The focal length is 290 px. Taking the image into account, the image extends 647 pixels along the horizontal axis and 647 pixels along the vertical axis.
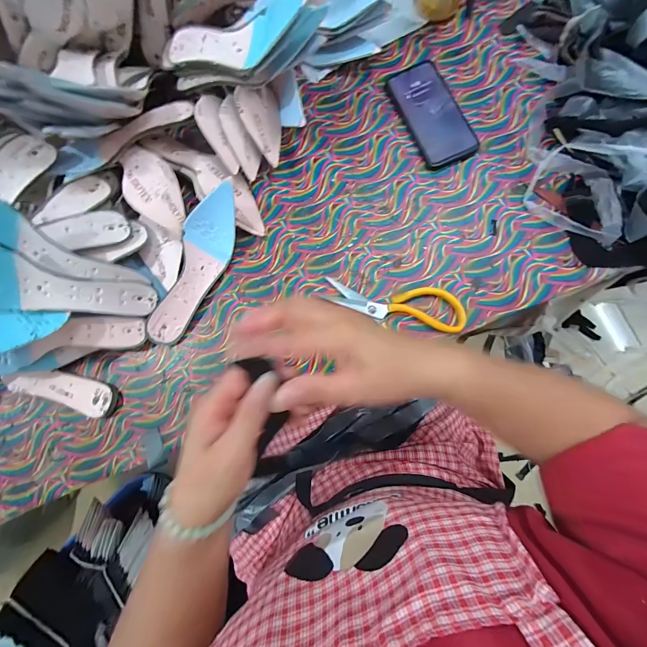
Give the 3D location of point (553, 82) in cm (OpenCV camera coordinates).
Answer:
(33.3, -34.8, 42.3)

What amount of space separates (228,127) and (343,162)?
0.168m

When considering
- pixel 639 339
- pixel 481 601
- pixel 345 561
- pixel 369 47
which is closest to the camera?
pixel 481 601

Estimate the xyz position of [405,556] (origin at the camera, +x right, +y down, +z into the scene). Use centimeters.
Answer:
(5.8, 16.6, 20.8)

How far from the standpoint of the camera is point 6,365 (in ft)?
1.235

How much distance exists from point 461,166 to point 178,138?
0.438 metres

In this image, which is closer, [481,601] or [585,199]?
[481,601]

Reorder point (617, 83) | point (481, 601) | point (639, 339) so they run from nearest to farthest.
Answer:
1. point (481, 601)
2. point (617, 83)
3. point (639, 339)

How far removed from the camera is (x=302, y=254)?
0.425 metres

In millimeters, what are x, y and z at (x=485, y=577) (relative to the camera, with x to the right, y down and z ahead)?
(100, 157, 181)

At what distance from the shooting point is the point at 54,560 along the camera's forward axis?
0.834m

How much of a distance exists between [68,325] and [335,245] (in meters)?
0.368

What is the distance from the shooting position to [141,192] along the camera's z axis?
397 mm

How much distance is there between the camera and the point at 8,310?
34.3cm

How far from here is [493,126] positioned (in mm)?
435

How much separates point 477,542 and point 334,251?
1.146 feet

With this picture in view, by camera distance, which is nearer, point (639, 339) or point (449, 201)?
point (449, 201)

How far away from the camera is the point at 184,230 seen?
39.9cm

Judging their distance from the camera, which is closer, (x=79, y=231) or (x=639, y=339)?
(x=79, y=231)

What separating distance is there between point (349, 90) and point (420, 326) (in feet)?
1.269

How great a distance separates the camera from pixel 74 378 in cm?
41.2

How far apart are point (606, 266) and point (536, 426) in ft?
0.928

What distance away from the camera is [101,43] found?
1.455ft
